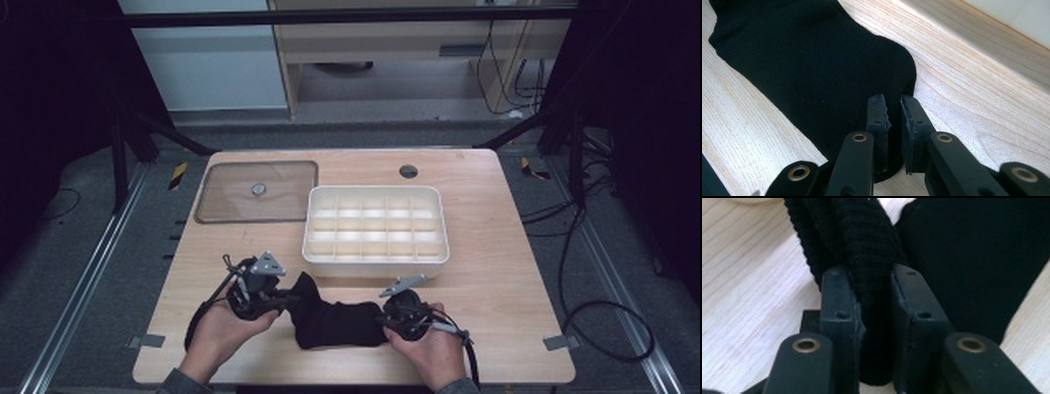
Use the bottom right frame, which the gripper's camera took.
How far is the spot at pixel (1036, 323) located from the spot at pixel (724, 306)? Use a full sentence. -> The actual distance between the spot at pixel (1036, 323) and the spot at pixel (724, 306) is close to 0.177 metres.
Tell me the distance from the viewpoint to the spot at pixel (1036, 323). Use a full sentence. -> The estimated depth of the spot at pixel (1036, 323) from the camera is 0.207 metres.
Given the spot at pixel (719, 285) and the spot at pixel (1049, 249), return the one farther from the camera. Use a full sentence. -> Of the spot at pixel (719, 285) and the spot at pixel (1049, 249), the more distant from the viewpoint is the spot at pixel (1049, 249).
Please tell me the depth of the spot at pixel (724, 306) as seen from the camera. Use a full sentence. -> From the viewpoint of this photo, the spot at pixel (724, 306) is 0.173 metres away.
Which is nearer to the camera, would you say: the spot at pixel (1045, 258) or the spot at pixel (706, 268)? Use a full sentence. -> Looking at the spot at pixel (1045, 258) and the spot at pixel (706, 268), what sits nearer the lens is the spot at pixel (706, 268).
